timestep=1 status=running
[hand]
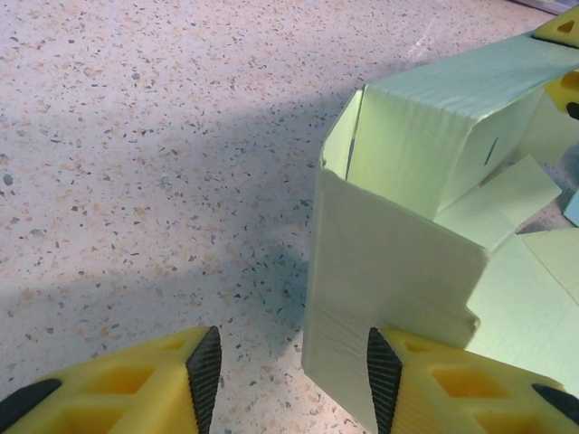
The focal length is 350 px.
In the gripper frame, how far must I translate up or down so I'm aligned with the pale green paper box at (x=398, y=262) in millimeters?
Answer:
up by 28
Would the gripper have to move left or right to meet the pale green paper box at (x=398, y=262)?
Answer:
right
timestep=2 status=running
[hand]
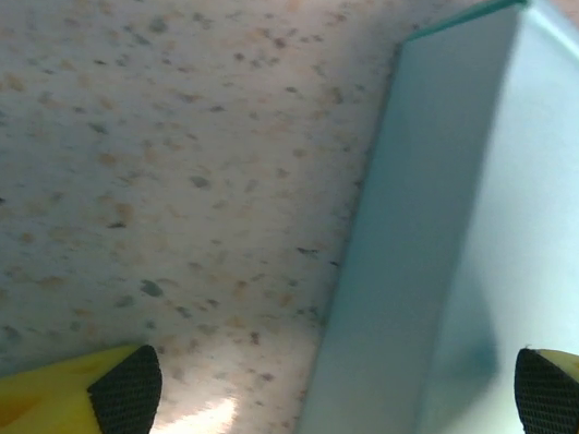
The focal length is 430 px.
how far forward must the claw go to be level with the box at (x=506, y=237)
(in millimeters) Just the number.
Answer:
14
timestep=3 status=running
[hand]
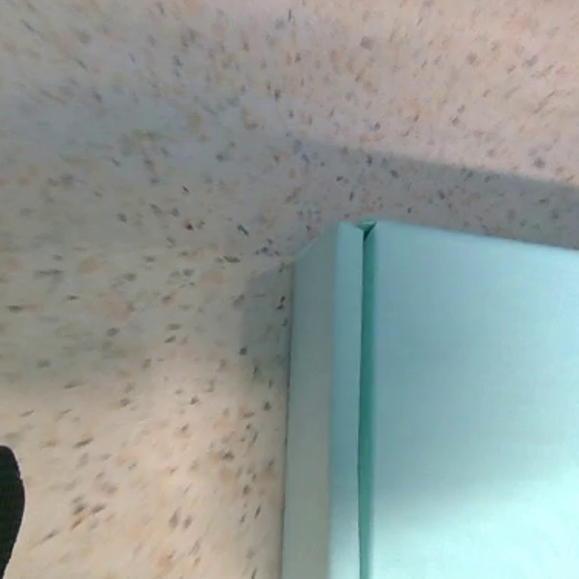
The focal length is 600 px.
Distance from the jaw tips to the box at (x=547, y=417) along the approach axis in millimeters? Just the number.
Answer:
39
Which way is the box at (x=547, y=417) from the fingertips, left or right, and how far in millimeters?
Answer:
right by 54
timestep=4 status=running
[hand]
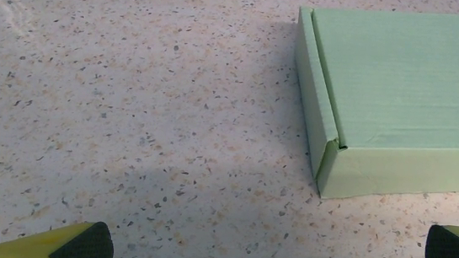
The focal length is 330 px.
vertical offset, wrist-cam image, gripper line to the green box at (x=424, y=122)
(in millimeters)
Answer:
up by 1
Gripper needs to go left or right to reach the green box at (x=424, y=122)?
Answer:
right
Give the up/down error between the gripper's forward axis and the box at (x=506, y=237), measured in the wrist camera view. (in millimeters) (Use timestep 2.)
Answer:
up by 26
